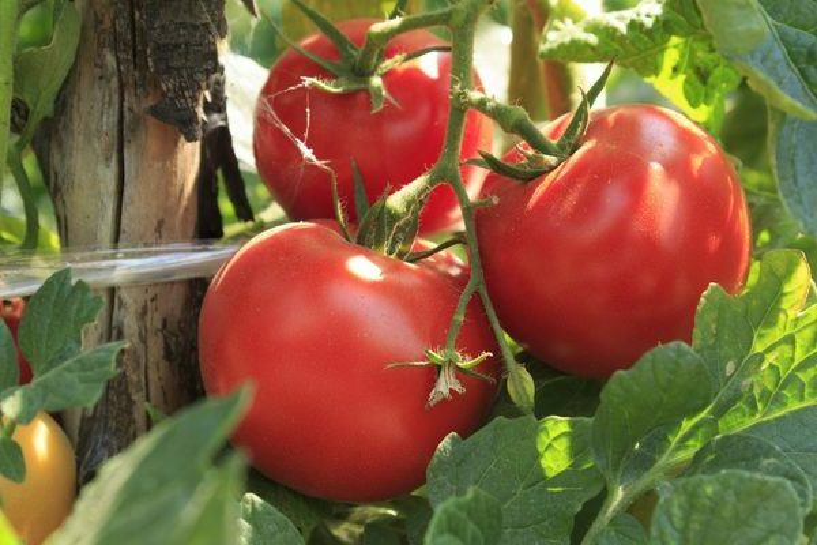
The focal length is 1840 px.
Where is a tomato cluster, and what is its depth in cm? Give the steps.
Position in the image: (388, 311)
Edge pixels: (200, 352), (735, 176)
Size in pixels = sqrt((735 - 200)^2 + (352 - 176)^2) = 563 px
True size: about 14.8 cm
Distance = focal length * true size / size in pixels = 1840 * 14.8 / 563 = 48.4 cm
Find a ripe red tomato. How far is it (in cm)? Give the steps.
Position in the image: (341, 360)
Edge pixels: (226, 265), (439, 442)
Size in pixels = sqrt((439 - 226)^2 + (442 - 265)^2) = 277 px
True size: about 7.2 cm
Distance = focal length * true size / size in pixels = 1840 * 7.2 / 277 = 47.8 cm
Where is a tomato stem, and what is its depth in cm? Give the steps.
Position in the image: (509, 120)
Edge pixels: (455, 90), (563, 153)
Size in pixels = sqrt((563 - 455)^2 + (153 - 90)^2) = 125 px
True size: about 3.3 cm
Distance = focal length * true size / size in pixels = 1840 * 3.3 / 125 = 48.6 cm
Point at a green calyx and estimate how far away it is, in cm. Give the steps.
Position in the image: (533, 135)
Edge pixels: (469, 161), (588, 121)
Size in pixels = sqrt((588 - 469)^2 + (161 - 121)^2) = 126 px
True size: about 3.4 cm
Distance = focal length * true size / size in pixels = 1840 * 3.4 / 126 = 49.7 cm
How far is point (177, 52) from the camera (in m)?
0.499
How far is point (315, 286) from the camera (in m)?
0.475
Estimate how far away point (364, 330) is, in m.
0.471
